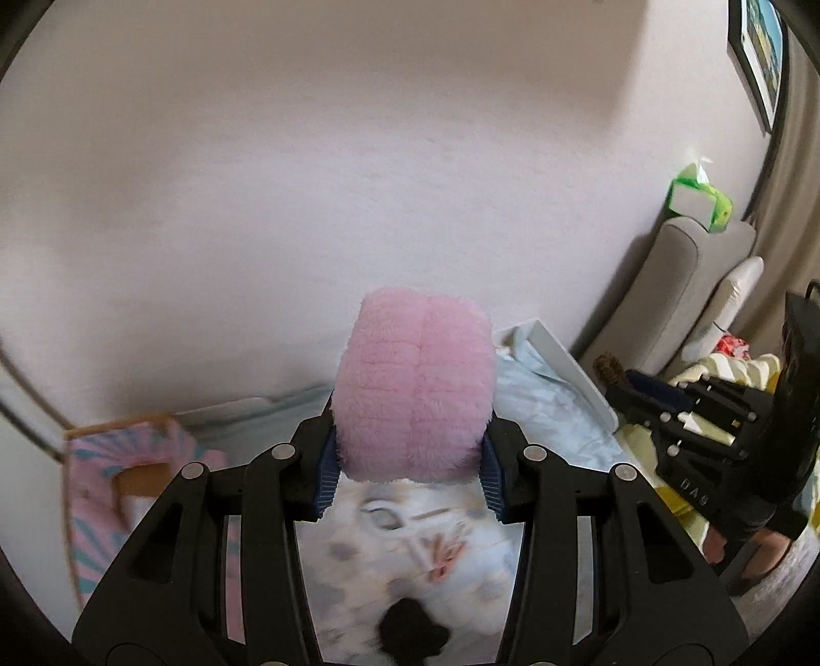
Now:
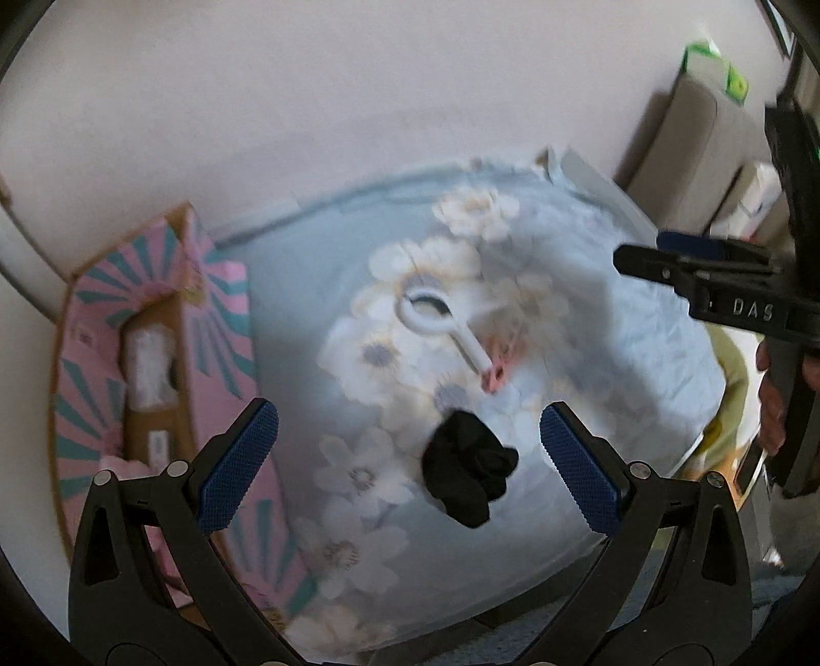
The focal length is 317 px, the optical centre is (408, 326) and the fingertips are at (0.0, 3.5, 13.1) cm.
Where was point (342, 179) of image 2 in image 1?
[308, 380]
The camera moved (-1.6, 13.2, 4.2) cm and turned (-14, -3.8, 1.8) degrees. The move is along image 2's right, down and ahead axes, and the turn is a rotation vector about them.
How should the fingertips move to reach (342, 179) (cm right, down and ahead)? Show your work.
Same point in image 1: (308, 380)
Lens distortion: too large to triangulate
Depth ≈ 28.1 cm
Right of the camera ≈ -6.5 cm
Down from the camera ≈ -14.4 cm
From the fingertips = (right, down, depth) - fingertips = (-6.5, -14.4, 28.1) - (0.0, 3.5, 13.1) = (-6.5, -17.9, 15.0) cm
Would closing now pinch that exact spot? no
